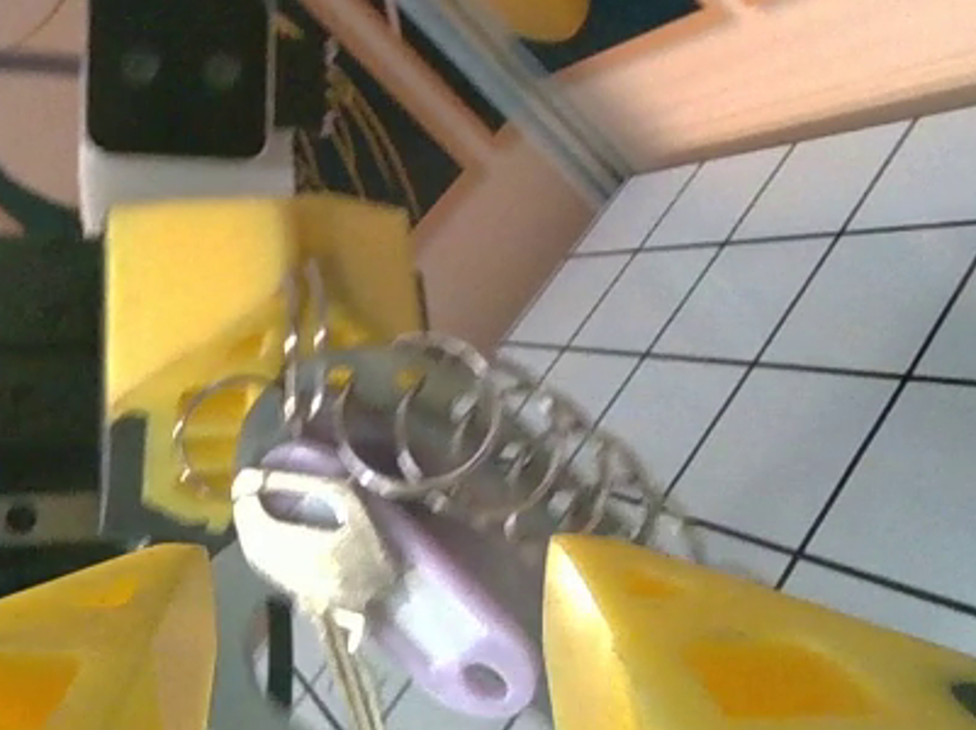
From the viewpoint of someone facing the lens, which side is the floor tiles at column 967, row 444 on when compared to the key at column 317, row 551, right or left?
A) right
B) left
B
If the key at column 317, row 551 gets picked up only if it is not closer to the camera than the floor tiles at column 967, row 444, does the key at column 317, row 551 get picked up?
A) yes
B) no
B
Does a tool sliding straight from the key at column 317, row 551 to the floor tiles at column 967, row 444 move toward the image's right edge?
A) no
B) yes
B
